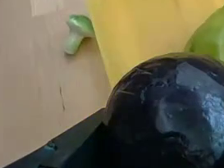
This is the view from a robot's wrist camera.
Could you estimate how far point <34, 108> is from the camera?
0.246m
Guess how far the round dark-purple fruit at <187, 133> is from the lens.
0.076m
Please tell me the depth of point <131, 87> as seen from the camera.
0.090m
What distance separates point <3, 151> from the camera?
0.236m
